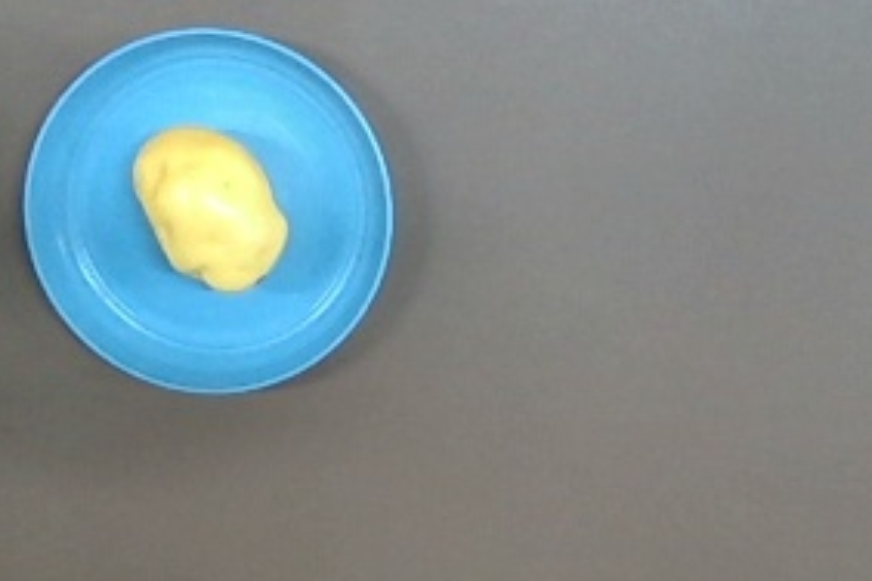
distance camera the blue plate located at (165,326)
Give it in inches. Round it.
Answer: Estimated at 26 in.
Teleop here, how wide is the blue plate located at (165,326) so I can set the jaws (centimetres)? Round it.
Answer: 20 cm or so.
